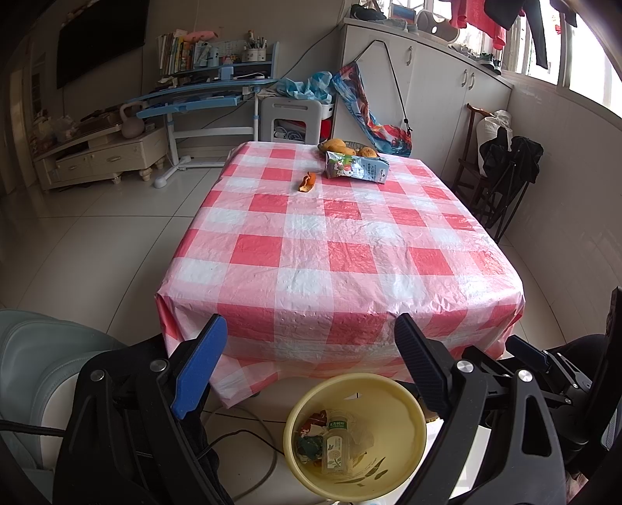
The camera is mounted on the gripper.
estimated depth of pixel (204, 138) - 1.43m
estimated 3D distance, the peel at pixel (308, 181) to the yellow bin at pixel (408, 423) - 0.46m
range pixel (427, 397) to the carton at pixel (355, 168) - 0.42m
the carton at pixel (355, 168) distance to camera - 0.43m
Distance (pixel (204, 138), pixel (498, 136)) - 1.85m
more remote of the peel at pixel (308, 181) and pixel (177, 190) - Pixel (177, 190)
